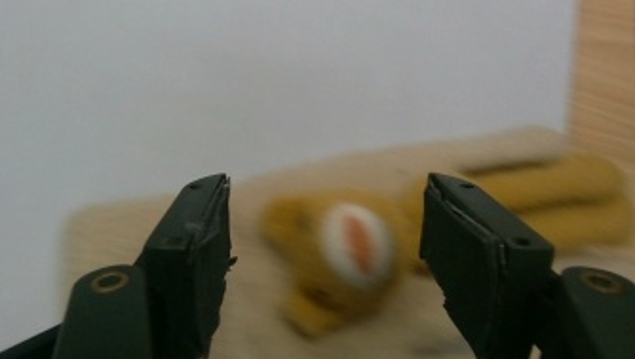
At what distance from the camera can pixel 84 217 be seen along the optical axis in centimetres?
14.4

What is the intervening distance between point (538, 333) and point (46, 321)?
139 mm

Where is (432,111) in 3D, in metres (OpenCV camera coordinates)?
(0.050, -0.030, 0.186)

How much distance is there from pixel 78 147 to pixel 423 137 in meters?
0.141

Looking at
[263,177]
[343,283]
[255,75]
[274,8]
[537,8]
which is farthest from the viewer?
[537,8]

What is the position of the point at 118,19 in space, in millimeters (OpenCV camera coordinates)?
(-94, -76, 189)

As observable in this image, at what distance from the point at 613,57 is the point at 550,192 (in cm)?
10.6

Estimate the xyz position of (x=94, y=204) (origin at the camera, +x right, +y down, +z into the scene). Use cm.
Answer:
(-8.2, 0.9, 14.7)

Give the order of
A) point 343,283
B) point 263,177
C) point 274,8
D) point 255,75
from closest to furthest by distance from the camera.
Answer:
1. point 343,283
2. point 263,177
3. point 255,75
4. point 274,8

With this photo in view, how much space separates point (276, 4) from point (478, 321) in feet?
0.583

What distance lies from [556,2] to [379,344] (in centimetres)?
21.1

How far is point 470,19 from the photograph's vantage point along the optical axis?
8.54 inches

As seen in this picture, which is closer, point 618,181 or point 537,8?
point 618,181

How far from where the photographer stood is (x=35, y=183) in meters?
0.148

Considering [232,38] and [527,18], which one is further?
[527,18]

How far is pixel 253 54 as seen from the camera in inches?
7.38

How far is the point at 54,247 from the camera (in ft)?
0.455

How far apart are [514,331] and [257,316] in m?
0.085

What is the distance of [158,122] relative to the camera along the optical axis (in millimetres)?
166

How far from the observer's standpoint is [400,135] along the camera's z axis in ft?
0.585

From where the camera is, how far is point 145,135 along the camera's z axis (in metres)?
0.162

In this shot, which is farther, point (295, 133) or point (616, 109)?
point (616, 109)

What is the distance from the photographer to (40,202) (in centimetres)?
14.5
